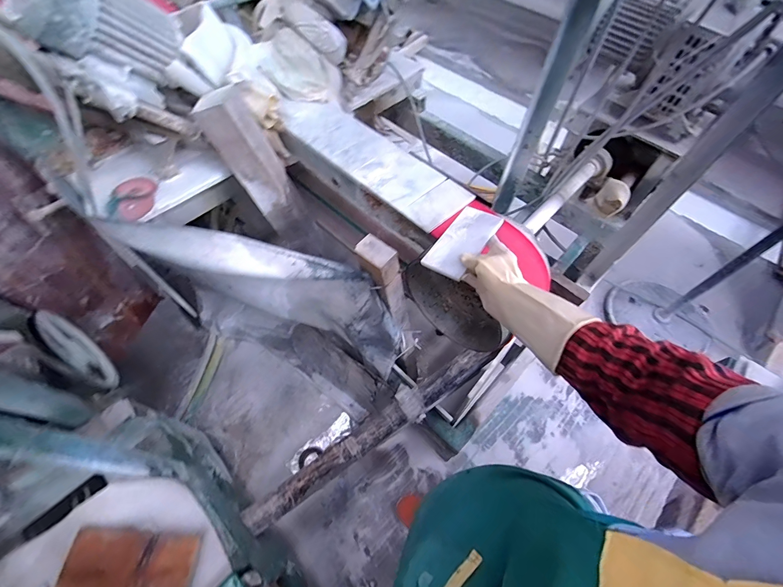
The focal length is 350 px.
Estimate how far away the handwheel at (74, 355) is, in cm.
71.9
